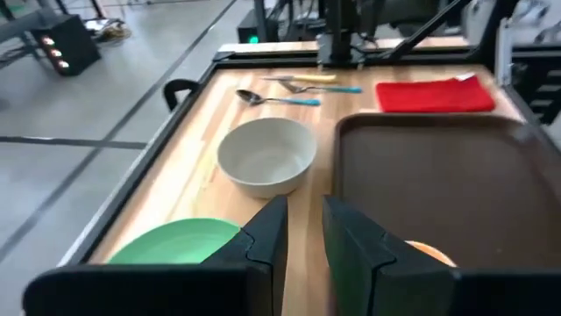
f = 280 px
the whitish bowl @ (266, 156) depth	55.6 cm
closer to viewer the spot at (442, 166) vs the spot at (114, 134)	the spot at (442, 166)
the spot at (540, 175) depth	45.3 cm
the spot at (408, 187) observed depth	46.6 cm
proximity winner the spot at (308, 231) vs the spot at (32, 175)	the spot at (308, 231)
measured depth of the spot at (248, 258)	6.1 cm
